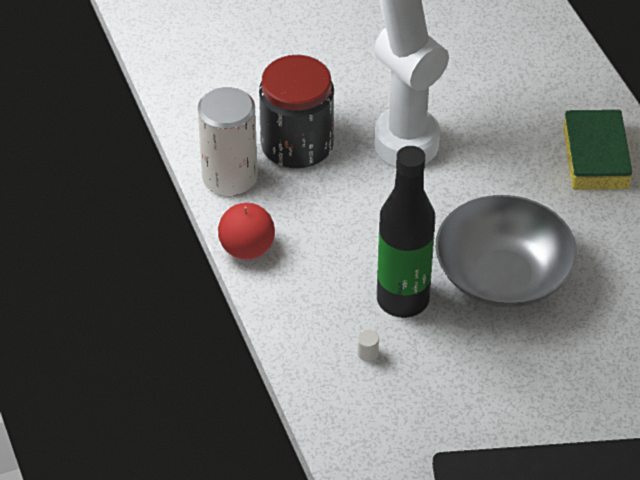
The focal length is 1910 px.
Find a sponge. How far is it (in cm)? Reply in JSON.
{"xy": [597, 149], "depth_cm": 224.6}
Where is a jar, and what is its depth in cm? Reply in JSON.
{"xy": [296, 111], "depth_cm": 219.2}
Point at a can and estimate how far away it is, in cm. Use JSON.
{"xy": [228, 141], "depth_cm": 216.2}
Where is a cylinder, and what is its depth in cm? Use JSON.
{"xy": [368, 345], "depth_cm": 205.9}
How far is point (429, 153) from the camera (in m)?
2.258
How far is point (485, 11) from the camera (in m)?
2.446
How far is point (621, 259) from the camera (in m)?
2.176
